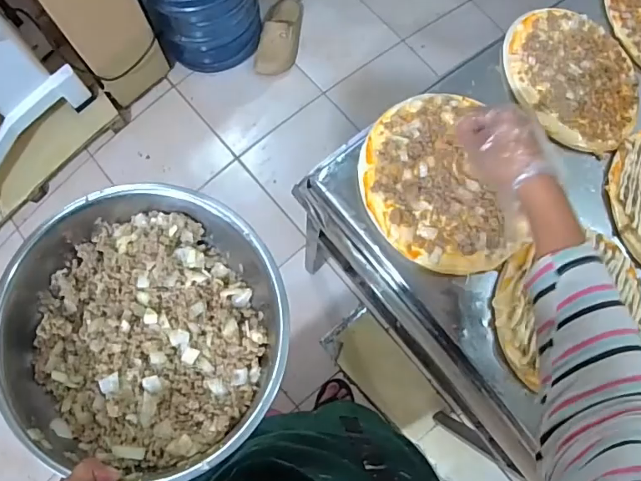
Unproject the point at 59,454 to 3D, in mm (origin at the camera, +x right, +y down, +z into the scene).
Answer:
(-214, 163, 349)

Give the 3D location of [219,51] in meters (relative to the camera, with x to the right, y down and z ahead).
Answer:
(-0.275, -0.523, 1.319)

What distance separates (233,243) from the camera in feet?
1.51

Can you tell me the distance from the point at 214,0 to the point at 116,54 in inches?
10.16

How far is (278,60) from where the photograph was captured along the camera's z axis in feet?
4.36

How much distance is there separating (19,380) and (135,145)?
3.386 ft

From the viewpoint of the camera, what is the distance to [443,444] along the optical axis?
1.20 m

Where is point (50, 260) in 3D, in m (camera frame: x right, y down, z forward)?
(-0.263, 0.010, 0.452)

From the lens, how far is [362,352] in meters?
1.24

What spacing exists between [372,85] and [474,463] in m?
1.04

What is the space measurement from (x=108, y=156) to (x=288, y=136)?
489 millimetres

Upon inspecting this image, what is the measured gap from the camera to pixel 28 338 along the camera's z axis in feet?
1.37

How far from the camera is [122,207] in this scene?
0.47 metres

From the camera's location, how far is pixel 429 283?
683 mm

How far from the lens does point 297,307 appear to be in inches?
49.92

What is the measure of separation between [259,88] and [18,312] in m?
1.06

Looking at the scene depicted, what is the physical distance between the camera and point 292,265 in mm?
1261

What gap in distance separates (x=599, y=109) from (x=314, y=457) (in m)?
0.54
